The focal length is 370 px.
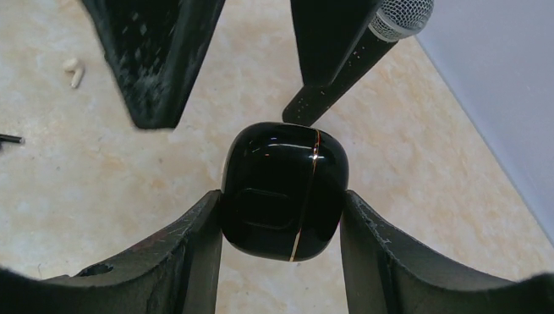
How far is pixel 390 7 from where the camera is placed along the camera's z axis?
272 millimetres

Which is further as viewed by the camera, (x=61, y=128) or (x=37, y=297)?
(x=61, y=128)

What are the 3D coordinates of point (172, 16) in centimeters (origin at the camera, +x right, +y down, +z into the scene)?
(-2.0, -2.7, 7.2)

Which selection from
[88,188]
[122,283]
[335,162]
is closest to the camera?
[122,283]

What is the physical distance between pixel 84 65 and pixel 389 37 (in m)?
0.311

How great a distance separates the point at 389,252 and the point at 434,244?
0.438 meters

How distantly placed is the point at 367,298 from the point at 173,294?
4.8cm

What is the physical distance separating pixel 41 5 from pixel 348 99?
0.382 m

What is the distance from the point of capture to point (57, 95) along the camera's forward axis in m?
0.372

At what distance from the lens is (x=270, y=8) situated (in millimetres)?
522

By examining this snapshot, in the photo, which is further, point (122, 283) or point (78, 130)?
point (78, 130)

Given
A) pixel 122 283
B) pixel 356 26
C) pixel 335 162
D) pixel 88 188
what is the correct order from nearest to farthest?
pixel 122 283 → pixel 335 162 → pixel 356 26 → pixel 88 188

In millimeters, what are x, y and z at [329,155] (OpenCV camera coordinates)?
(18, -1, 124)

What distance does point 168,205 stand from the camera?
372 mm

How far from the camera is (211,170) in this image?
401 mm

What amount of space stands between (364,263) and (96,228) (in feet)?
1.013

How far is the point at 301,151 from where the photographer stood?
0.399 ft

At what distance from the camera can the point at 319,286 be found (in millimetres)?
396

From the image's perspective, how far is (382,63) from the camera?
0.567 meters

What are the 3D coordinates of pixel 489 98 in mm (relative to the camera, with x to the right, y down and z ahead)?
(353, -97, 586)

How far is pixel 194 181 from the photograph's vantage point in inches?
15.34

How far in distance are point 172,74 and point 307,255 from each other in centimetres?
8.5

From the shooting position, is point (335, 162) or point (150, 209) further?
point (150, 209)
